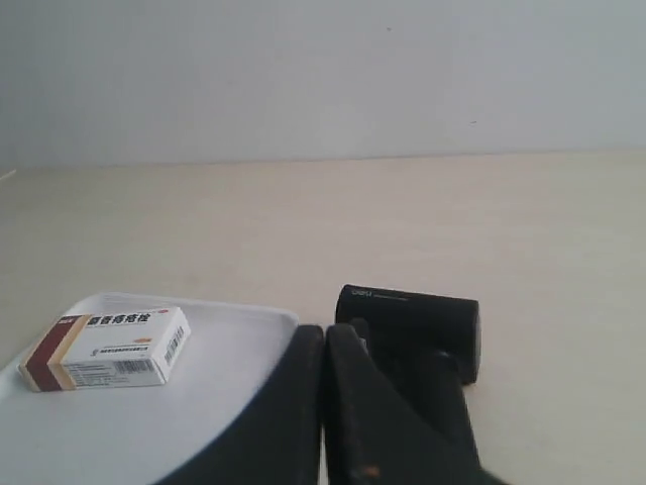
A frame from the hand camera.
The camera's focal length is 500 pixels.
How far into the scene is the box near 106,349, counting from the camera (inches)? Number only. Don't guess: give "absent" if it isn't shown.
15.8
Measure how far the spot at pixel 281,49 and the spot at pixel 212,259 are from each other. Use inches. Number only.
10.5
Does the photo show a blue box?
No
